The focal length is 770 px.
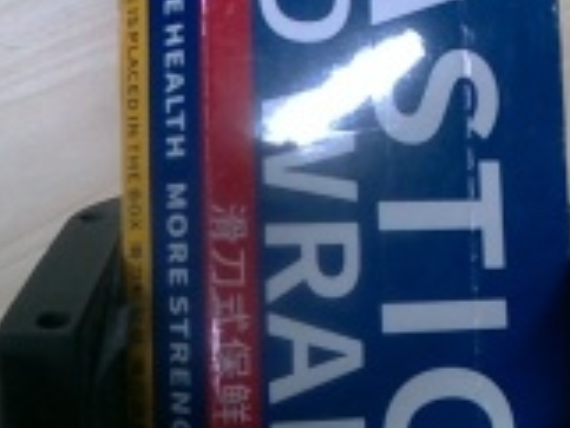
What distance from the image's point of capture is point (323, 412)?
0.230 feet

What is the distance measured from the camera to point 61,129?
0.230 m

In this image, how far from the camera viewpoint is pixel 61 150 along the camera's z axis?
0.757ft

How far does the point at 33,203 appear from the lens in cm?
23.1

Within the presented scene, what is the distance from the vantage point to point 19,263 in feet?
0.759

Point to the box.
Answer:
(373, 221)

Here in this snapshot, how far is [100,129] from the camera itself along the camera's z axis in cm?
23.3

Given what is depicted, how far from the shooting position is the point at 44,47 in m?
0.226

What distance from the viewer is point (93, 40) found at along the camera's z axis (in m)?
0.229
